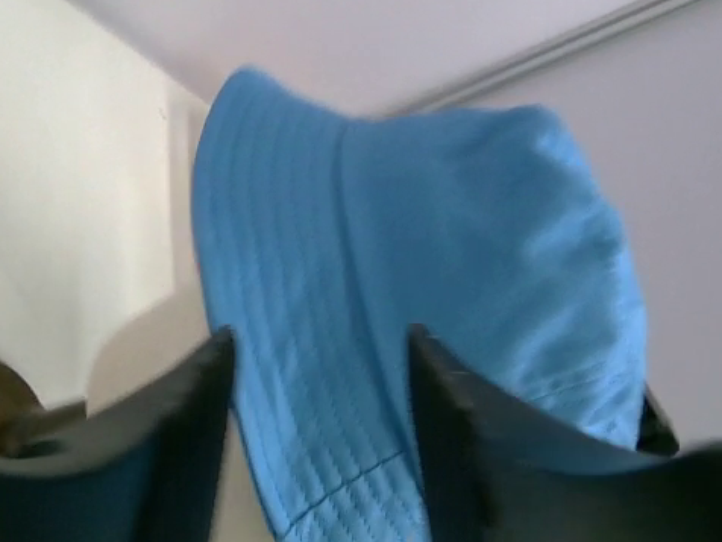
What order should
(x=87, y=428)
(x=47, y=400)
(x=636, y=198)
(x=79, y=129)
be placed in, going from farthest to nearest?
1. (x=636, y=198)
2. (x=79, y=129)
3. (x=47, y=400)
4. (x=87, y=428)

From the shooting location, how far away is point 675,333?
2.599 ft

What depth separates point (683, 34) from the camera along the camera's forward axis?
87.3cm

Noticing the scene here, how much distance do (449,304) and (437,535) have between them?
0.11 metres

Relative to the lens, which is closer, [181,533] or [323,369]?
[181,533]

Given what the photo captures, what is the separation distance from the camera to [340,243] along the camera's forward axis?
218mm

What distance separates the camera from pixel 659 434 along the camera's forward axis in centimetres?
42.2

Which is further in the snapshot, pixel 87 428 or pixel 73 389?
pixel 73 389

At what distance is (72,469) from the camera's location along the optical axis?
62 millimetres

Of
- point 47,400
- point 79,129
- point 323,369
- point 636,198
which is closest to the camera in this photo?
point 323,369

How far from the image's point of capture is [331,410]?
211mm

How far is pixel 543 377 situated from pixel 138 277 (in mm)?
526

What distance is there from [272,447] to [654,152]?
819 millimetres

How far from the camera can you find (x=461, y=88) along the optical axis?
99.0cm

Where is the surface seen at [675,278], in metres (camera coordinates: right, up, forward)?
(0.417, -0.010, 0.806)

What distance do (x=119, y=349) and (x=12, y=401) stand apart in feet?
0.66

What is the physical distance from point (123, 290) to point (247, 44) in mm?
399

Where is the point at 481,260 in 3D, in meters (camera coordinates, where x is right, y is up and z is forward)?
(0.042, 0.004, 0.213)

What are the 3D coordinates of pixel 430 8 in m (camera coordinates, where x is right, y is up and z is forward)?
(0.095, 0.362, 0.819)

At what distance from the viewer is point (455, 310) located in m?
0.21

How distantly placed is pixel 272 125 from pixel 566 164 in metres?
0.11

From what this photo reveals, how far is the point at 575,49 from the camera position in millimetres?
925

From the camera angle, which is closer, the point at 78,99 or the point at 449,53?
the point at 78,99
